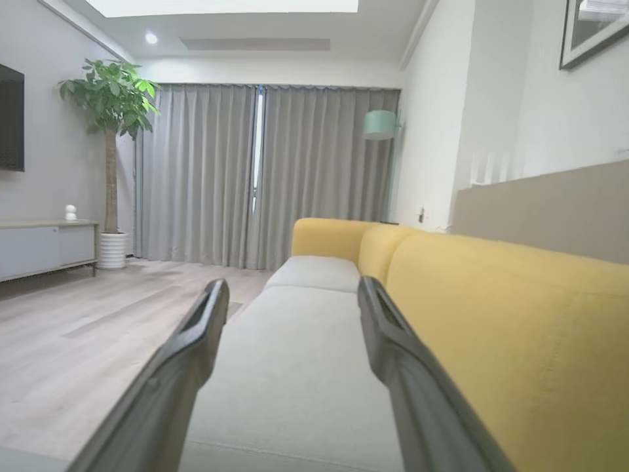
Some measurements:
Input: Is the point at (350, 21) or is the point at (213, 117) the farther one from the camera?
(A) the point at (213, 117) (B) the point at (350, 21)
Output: A
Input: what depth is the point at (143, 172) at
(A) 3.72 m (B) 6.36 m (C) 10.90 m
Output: A
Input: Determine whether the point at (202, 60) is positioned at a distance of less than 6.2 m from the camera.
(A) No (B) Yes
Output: B
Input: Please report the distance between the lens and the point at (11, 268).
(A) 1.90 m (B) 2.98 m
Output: A
